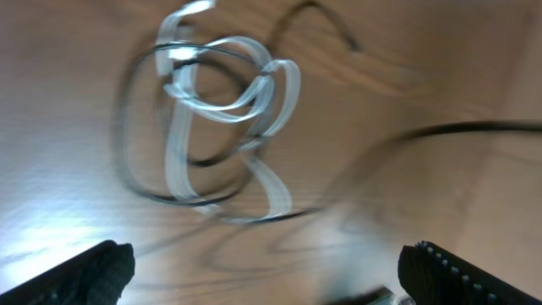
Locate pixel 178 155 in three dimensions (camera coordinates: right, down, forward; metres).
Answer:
(-0.087, 0.003, 0.279)

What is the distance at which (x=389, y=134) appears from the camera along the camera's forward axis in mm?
485

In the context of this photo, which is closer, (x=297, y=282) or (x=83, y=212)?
(x=83, y=212)

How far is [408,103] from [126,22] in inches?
17.01

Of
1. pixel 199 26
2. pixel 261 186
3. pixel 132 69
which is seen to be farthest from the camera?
pixel 261 186

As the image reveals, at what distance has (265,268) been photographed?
0.397 meters

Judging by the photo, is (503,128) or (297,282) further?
(503,128)

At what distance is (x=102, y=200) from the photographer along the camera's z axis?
250 mm

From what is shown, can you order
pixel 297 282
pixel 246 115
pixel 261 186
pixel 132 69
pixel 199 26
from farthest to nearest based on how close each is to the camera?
pixel 297 282, pixel 261 186, pixel 246 115, pixel 199 26, pixel 132 69

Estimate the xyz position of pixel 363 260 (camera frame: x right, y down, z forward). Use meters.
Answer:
(0.171, 0.201, 0.551)

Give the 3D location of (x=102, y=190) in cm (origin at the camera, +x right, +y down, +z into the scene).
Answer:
(-14.2, 3.2, 24.8)

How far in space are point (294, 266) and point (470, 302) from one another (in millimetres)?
391

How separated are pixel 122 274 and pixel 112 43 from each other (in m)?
0.195

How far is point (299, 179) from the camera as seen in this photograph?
1.272 feet

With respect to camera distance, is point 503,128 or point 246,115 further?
point 503,128

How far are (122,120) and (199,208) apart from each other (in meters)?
0.118

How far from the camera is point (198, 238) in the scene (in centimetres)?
31.9

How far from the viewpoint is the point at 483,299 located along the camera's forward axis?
0.205 ft

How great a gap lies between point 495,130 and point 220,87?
0.815 m

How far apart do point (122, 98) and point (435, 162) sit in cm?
59.9

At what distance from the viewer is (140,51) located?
0.772 feet

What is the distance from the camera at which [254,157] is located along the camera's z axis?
333 mm

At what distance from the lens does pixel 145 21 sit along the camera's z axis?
231 millimetres
